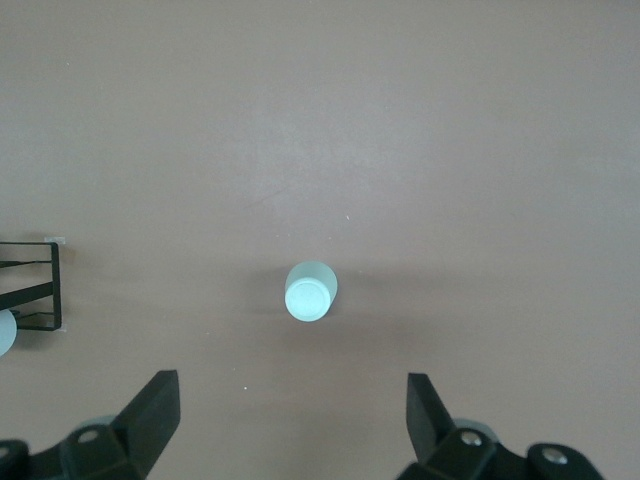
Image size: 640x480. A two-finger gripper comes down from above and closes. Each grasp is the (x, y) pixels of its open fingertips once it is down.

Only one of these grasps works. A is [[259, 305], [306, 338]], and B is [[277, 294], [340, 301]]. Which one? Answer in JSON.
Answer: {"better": "B", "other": "misses"}

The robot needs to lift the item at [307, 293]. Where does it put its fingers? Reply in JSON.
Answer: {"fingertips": [[278, 283], [339, 299]]}

